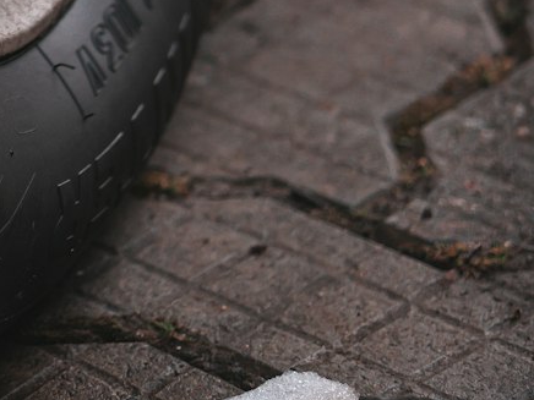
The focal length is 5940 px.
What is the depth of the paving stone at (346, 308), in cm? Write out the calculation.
Edges: (281, 289), (398, 309)
Real span ≈ 4.0 cm
Span in pixels = √((398 - 281)² + (309 - 289)²) = 119 px
Distance = focal length · real span / span in pixels = 5940 · 4.0 / 119 = 199.7 cm
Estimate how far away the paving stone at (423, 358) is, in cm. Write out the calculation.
Edges: (371, 344), (485, 344)
Real span ≈ 3.8 cm
Span in pixels = 485 - 371 = 114 px
Distance = focal length · real span / span in pixels = 5940 · 3.8 / 114 = 198.0 cm
